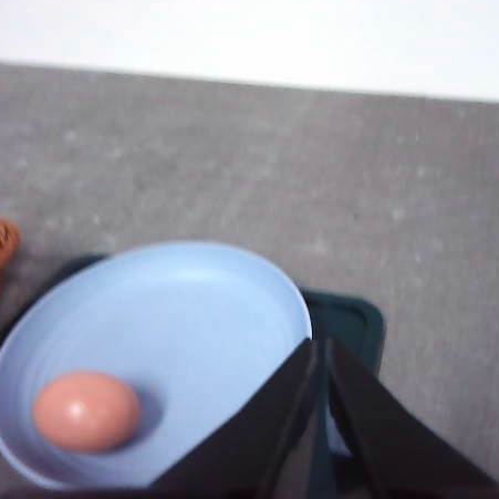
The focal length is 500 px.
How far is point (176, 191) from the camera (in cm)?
52.3
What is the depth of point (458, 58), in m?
0.657
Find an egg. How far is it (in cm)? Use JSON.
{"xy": [86, 412], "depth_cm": 27.0}
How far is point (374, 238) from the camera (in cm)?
45.9
